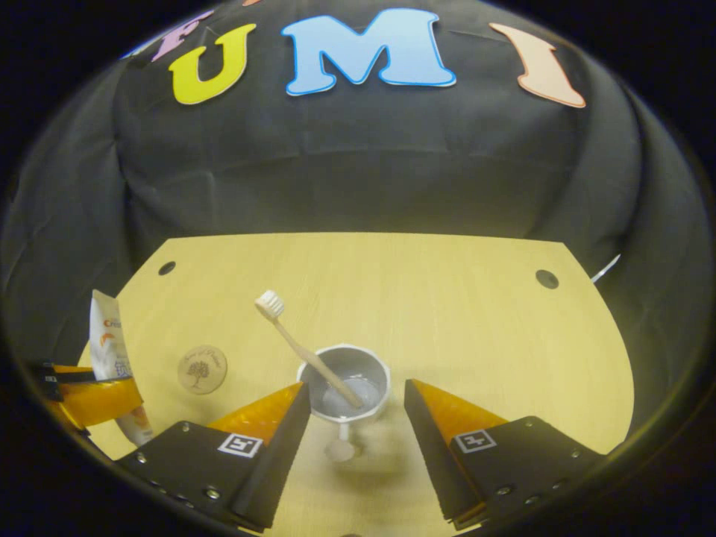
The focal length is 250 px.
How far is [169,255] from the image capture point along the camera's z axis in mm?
527

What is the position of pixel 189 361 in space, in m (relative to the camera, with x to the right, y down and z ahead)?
(-0.262, 0.161, 0.278)

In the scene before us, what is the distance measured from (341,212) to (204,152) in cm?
44.4

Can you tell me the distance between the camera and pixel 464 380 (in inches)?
9.79

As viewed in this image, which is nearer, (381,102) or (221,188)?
(381,102)

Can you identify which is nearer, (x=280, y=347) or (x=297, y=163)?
(x=280, y=347)

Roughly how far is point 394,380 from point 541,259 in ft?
1.39

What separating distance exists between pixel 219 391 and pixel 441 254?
1.538 ft

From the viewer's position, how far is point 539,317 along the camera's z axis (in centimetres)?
30.3

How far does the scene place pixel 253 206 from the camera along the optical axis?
573 mm

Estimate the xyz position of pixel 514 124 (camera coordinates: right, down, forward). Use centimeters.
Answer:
(31.8, -33.6, 31.8)

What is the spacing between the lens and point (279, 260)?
18.71 inches

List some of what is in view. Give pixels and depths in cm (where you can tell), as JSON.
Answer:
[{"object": "white cup", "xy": [367, 384], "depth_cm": 21.4}, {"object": "toothbrush", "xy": [300, 347]}]

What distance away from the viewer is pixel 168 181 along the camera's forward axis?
0.55m

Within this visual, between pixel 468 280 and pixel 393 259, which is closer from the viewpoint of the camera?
pixel 468 280

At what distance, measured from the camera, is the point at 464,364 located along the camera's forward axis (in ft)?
0.88

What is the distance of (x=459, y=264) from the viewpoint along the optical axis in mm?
427

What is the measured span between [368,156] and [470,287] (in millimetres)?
353
